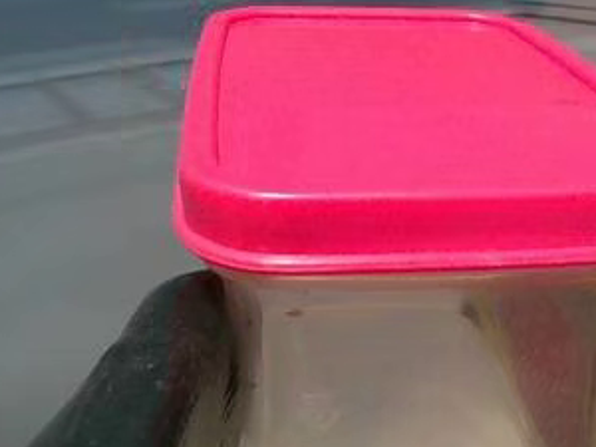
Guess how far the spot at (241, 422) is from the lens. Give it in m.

About 0.100 m.

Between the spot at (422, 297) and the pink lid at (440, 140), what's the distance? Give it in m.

About 0.019 m.

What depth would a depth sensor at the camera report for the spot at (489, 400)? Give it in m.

About 0.099 m.

